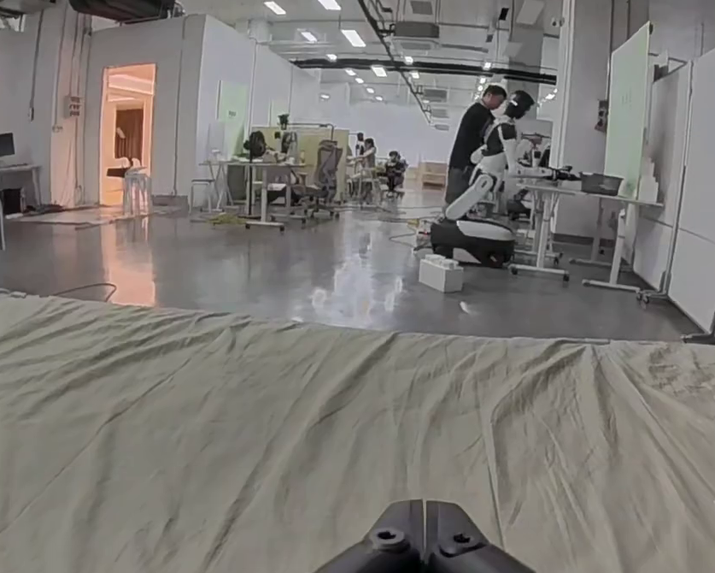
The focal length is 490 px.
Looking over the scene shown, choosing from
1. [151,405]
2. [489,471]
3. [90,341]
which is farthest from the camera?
[90,341]

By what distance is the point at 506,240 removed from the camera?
12.652 feet

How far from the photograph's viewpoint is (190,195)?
684.3 centimetres

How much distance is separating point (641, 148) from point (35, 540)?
156.52 inches

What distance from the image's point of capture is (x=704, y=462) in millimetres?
473

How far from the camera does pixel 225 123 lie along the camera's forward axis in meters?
7.26

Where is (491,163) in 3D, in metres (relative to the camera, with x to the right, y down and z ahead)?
(1.099, -1.033, 3.855)

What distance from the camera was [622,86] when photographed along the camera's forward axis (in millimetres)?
3662

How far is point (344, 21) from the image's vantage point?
23.882ft

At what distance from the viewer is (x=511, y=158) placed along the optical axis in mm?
3859

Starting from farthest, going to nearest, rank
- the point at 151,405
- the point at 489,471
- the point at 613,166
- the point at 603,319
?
the point at 613,166, the point at 603,319, the point at 151,405, the point at 489,471

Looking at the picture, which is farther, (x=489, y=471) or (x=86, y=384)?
(x=86, y=384)

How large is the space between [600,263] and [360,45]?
5.33m

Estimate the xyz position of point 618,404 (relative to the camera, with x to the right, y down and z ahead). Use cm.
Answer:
(39.0, 17.9, 64.5)

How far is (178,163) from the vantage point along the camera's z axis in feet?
22.64

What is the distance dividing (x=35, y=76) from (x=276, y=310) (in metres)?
6.53

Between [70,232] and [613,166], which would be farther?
[70,232]

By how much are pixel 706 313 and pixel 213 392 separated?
2.71 m

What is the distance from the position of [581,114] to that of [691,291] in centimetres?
325.8

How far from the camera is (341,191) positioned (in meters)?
6.70

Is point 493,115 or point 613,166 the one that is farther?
point 493,115

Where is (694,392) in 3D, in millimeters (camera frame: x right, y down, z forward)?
(555, 177, 659)

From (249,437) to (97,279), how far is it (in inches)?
131.99
